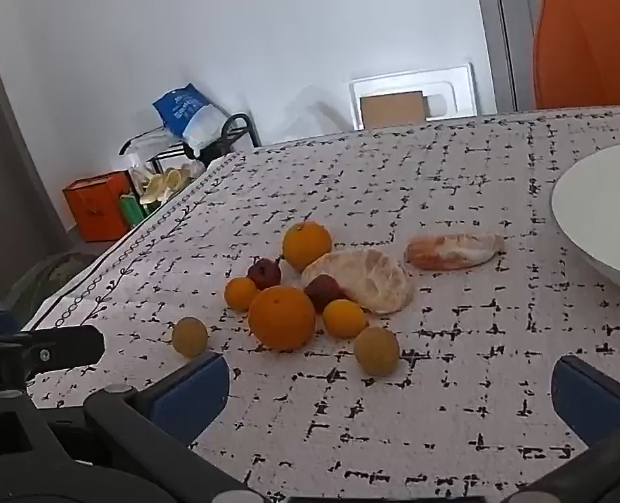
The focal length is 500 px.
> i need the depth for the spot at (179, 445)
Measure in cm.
~7.4 centimetres.
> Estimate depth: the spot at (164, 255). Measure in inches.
~18.7 inches.
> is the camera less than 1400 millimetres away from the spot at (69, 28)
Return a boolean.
False
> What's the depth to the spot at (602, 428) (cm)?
~8.9 centimetres.
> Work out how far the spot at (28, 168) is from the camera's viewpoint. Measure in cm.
~245.7 centimetres.
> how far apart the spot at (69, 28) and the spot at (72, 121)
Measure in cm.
~50.9 centimetres.
